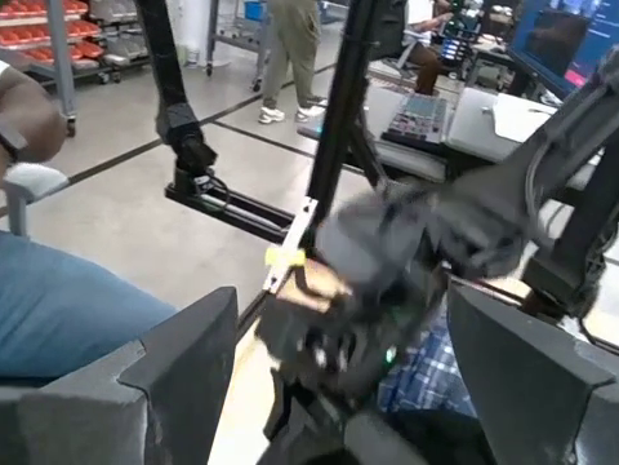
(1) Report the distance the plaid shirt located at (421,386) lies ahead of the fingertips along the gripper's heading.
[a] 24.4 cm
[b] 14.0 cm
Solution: a
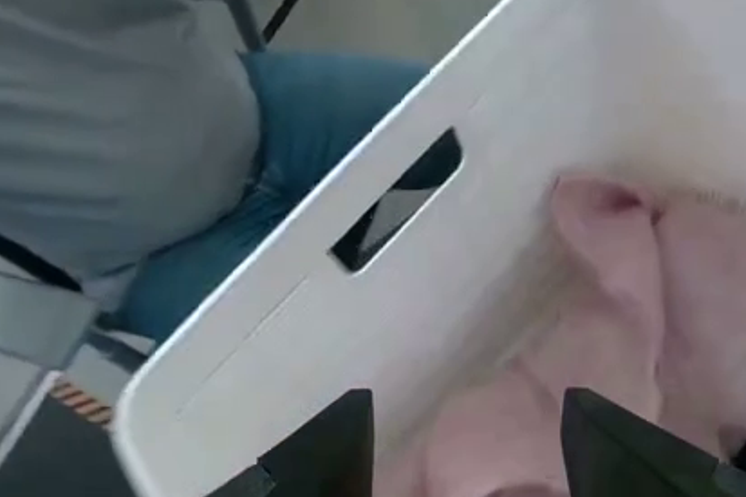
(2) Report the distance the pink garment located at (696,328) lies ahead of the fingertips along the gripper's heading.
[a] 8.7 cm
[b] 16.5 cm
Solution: b
